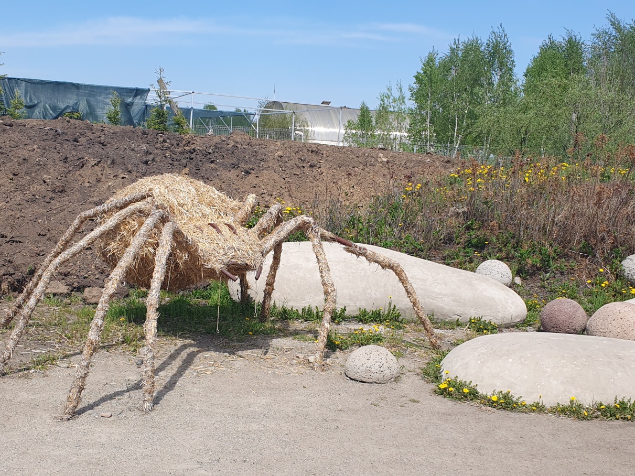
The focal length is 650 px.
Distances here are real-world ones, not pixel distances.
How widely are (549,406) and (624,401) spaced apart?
0.53 metres

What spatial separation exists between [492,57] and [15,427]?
1247 inches

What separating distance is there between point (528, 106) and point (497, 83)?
10458mm

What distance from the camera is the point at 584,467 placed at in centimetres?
375

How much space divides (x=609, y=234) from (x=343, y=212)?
3.75 metres

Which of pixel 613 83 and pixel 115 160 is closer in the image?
pixel 115 160

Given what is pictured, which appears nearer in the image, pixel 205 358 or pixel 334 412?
pixel 334 412

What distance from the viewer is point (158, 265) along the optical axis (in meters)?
4.48

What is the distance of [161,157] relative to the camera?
11.7 metres

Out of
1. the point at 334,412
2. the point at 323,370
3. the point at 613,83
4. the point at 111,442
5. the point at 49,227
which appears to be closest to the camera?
the point at 111,442

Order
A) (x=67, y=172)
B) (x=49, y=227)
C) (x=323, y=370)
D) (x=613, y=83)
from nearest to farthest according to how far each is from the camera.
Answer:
(x=323, y=370)
(x=49, y=227)
(x=67, y=172)
(x=613, y=83)

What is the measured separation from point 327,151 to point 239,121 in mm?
10309

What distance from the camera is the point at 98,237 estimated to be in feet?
15.2

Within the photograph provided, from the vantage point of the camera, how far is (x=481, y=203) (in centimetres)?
973

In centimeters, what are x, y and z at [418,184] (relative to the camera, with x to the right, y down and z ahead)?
(161, -86, 1031)

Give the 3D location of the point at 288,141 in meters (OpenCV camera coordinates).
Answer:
(-0.68, -2.25, 15.09)

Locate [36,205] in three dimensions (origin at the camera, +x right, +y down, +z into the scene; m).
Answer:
(-3.92, -0.45, 8.97)

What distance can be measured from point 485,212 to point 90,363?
6713 millimetres

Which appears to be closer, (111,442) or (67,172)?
(111,442)

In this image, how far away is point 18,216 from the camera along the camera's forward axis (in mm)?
8511

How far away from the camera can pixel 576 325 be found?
663 cm

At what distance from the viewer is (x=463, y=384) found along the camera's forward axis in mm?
4998

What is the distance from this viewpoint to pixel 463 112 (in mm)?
29871
